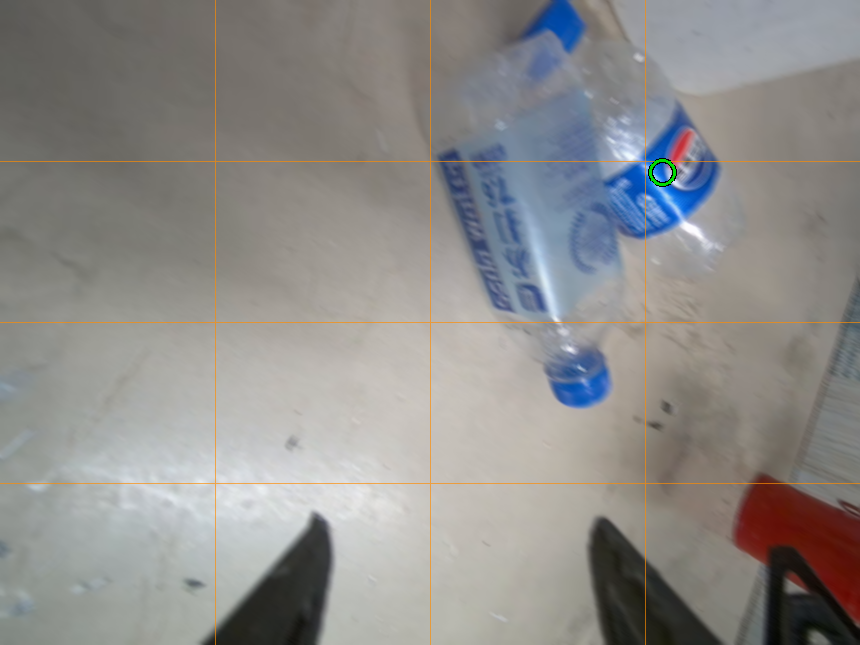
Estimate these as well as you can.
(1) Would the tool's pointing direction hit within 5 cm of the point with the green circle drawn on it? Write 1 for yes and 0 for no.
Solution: 0
